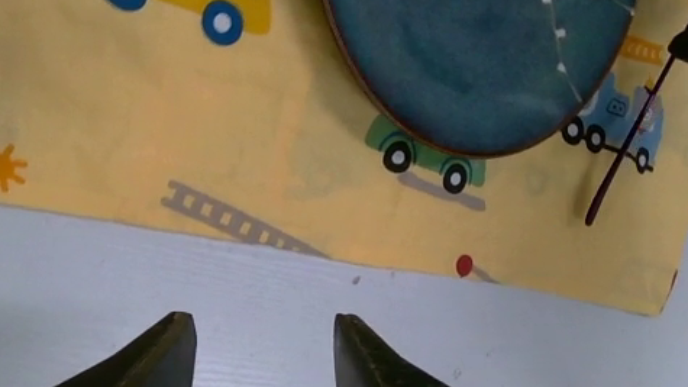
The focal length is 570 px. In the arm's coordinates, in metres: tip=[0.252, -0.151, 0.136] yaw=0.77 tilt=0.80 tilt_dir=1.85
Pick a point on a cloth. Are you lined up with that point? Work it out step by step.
Cloth: pixel (57, 58)
Going straight down, the gripper lands at: (150, 247)
Offset right in the picture ≈ -0.034 m
Offset up in the picture ≈ 0.081 m
Picture right, in the arm's axes = (cos(yaw), sin(yaw)) = (cos(0.77), sin(0.77)) = (0.718, 0.696)
Picture up, in the arm's axes = (-sin(yaw), cos(yaw)) = (-0.696, 0.718)
Move = offset right · picture right + offset up · picture up = -0.034 · (0.718, 0.696) + 0.081 · (-0.696, 0.718) = (-0.081, 0.034) m
New position = tip + move = (0.252, -0.151) + (-0.081, 0.034) = (0.171, -0.117) m
Length of the move = √((-0.081)² + 0.034²) = 0.088 m
Lined up (within 0.02 m)? 0.088 ≥ 0.02, so no
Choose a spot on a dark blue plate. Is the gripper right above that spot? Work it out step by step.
Dark blue plate: pixel (483, 18)
Going straight down, the gripper lands at: (150, 247)
Offset right in the picture ≈ 0.181 m
Offset up in the picture ≈ 0.111 m
Picture right, in the arm's axes = (cos(yaw), sin(yaw)) = (cos(0.77), sin(0.77)) = (0.718, 0.696)
Picture up, in the arm's axes = (-sin(yaw), cos(yaw)) = (-0.696, 0.718)
Move = offset right · picture right + offset up · picture up = 0.181 · (0.718, 0.696) + 0.111 · (-0.696, 0.718) = (0.053, 0.206) m
New position = tip + move = (0.252, -0.151) + (0.053, 0.206) = (0.305, 0.055) m
Length of the move = √(0.053² + 0.206²) = 0.213 m
Lined up (within 0.02 m)? 0.213 ≥ 0.02, so no
